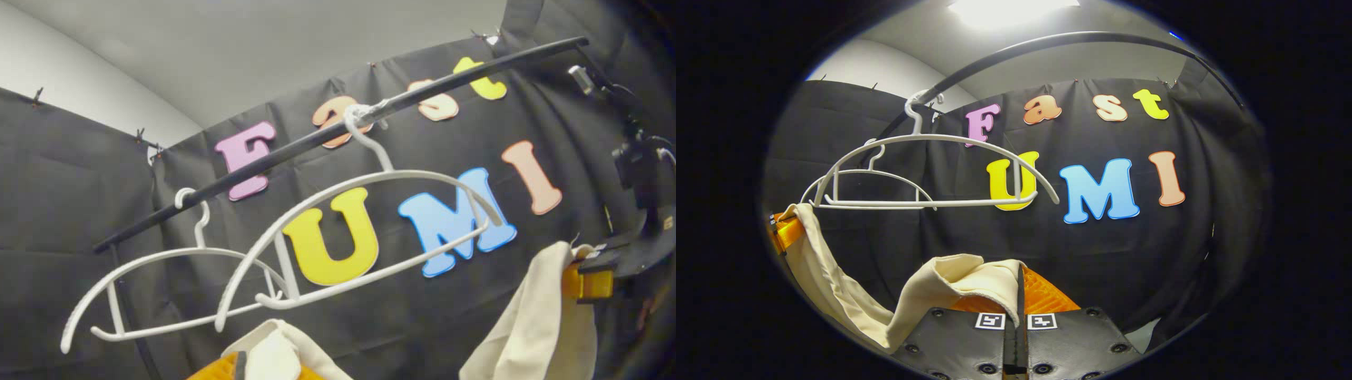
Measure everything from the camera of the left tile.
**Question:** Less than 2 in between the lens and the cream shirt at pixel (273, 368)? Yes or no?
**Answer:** no

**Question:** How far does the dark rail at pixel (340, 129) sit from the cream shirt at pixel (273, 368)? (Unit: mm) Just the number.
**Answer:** 288

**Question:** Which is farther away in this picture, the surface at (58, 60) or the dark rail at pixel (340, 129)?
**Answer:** surface at (58, 60)

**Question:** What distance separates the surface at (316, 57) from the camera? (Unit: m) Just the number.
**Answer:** 2.172

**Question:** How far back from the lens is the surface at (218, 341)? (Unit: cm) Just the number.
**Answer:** 79.9

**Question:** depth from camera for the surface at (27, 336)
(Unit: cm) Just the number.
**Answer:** 30.2

